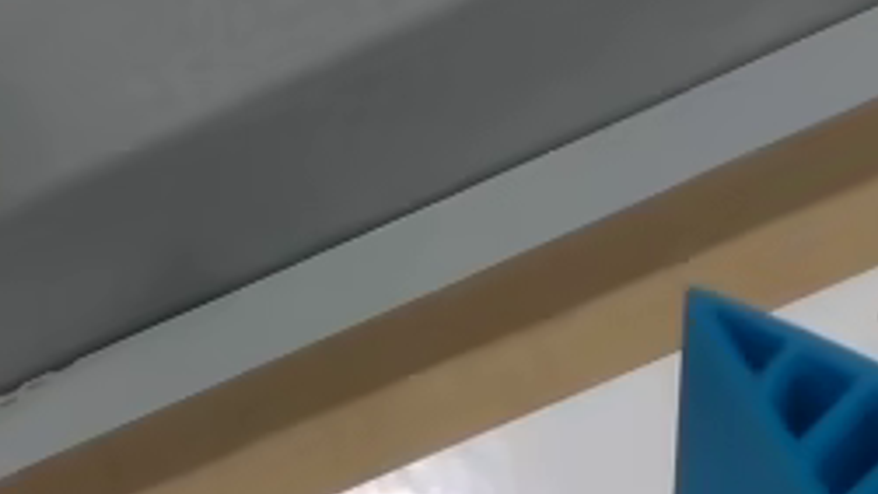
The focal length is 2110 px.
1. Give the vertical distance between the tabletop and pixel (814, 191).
~5.5 cm
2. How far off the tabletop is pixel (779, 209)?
~5.6 cm
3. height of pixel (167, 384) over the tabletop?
~2.9 cm
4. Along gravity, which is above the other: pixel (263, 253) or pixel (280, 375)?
pixel (280, 375)
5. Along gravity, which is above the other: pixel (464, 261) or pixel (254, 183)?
pixel (464, 261)
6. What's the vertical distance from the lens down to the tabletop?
~34.2 cm
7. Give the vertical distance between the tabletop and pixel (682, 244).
~5.4 cm
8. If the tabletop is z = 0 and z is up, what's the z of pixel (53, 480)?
~4.5 cm
